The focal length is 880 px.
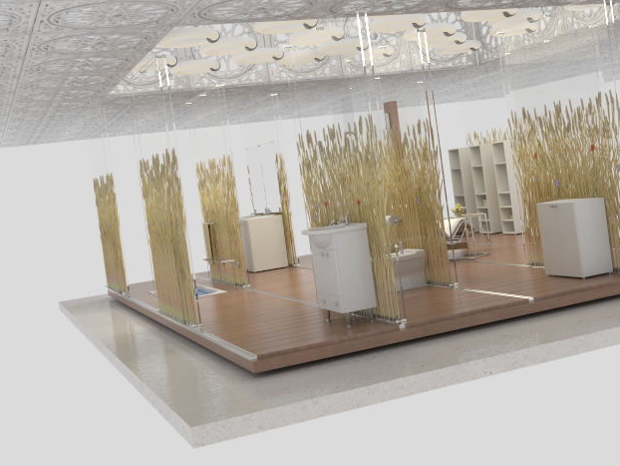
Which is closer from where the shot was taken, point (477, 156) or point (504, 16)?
point (504, 16)

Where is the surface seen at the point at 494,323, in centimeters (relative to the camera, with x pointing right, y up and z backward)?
(158, -77, -752)

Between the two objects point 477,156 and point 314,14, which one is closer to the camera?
point 314,14

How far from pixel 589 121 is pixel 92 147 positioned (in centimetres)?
786

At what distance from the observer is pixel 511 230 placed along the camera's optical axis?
14024mm

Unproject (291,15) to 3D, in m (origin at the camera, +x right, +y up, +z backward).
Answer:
(-0.17, 2.02, -8.14)

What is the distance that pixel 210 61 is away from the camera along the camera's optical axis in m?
12.3

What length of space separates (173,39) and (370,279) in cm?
404

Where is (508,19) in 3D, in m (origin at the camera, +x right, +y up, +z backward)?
(2.60, 2.79, -11.34)

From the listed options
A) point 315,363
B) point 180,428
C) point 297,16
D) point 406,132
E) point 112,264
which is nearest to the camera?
point 180,428

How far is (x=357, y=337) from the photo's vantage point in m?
7.00

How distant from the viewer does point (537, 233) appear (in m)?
9.39

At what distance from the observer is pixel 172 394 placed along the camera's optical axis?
6557 millimetres

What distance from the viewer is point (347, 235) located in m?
7.35

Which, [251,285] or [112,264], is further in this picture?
[112,264]

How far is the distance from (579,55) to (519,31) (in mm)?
1011

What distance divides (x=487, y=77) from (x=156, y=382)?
360 inches

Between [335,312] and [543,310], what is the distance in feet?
6.23

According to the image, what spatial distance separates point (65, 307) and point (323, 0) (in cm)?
773

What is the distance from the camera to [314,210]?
27.9 feet

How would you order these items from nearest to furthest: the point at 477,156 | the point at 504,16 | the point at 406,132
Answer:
the point at 406,132
the point at 504,16
the point at 477,156

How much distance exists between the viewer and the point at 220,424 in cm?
563

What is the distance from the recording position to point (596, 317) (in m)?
7.15
